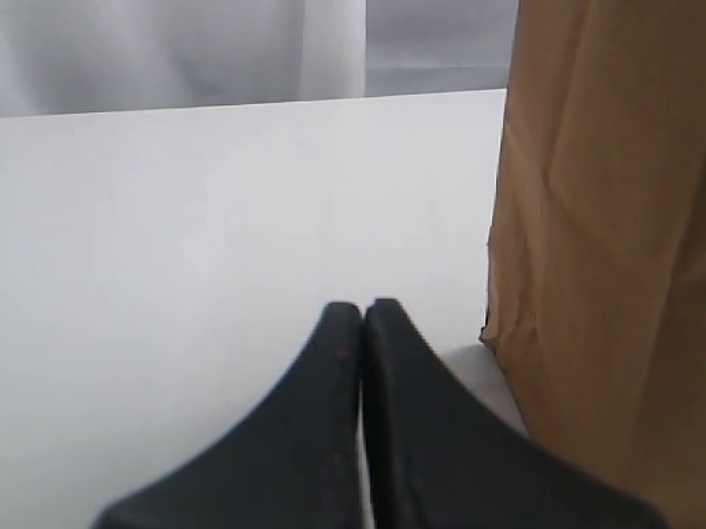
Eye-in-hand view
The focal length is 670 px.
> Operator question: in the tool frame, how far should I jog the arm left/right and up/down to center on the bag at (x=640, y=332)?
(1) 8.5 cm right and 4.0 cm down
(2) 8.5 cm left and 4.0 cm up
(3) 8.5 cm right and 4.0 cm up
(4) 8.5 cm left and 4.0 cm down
1
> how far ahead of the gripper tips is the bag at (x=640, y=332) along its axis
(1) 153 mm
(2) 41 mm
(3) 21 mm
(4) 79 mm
4
